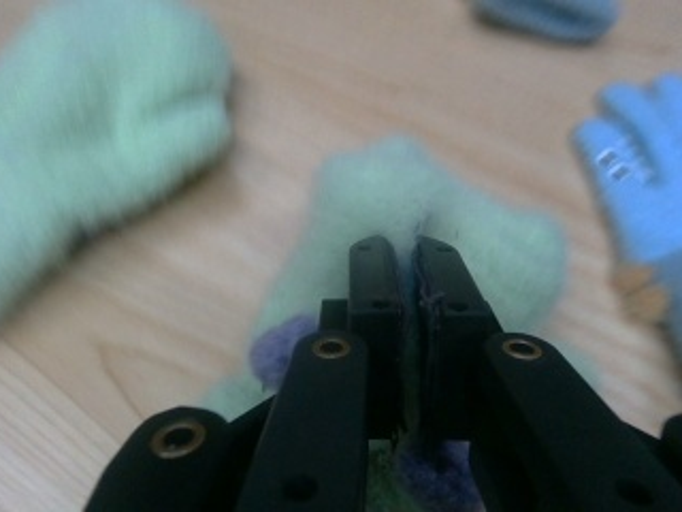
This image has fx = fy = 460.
> Depth of the point at (570, 28) from the viewer?
A. 27.4 centimetres B. 59.3 centimetres C. 18.6 centimetres D. 40.3 centimetres
C.
> If I'm looking through this camera, how far away is the point at (135, 295)?
A. 12.6 centimetres B. 4.1 centimetres C. 7.2 centimetres D. 2.3 centimetres
A.
> Is the point at (329, 342) more remote from the camera than the point at (472, 150)?
A. No B. Yes
A.
> What's the as-the-crow-flies distance from the point at (472, 150) to the point at (282, 250)?
A. 7.6 centimetres B. 18.8 centimetres C. 4.9 centimetres D. 12.0 centimetres
A.
> Give me the range from the camera to the point at (642, 37).
A. 20.3 centimetres B. 9.8 centimetres
A.
